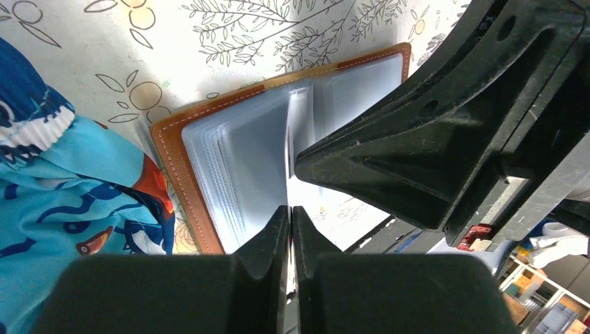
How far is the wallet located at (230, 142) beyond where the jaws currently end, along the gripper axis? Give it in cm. 1.8
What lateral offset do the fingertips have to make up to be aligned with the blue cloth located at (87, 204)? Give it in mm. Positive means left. 72
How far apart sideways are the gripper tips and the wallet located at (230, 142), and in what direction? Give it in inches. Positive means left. 1.1
